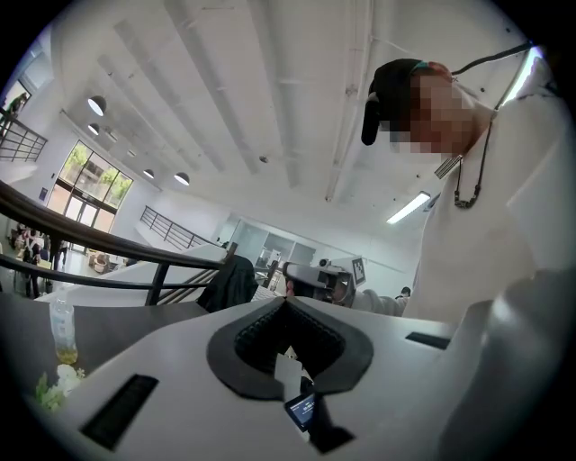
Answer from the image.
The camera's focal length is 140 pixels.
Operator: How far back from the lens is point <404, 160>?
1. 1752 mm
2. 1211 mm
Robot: 1
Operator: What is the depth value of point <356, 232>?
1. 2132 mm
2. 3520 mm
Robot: 2
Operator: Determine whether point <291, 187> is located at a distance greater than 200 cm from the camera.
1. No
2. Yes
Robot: 2
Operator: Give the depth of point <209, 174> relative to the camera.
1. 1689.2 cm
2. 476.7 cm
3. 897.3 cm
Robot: 2
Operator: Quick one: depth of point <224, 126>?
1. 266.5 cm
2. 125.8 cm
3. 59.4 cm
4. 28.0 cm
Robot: 1
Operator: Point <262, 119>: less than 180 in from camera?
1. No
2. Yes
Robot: 2
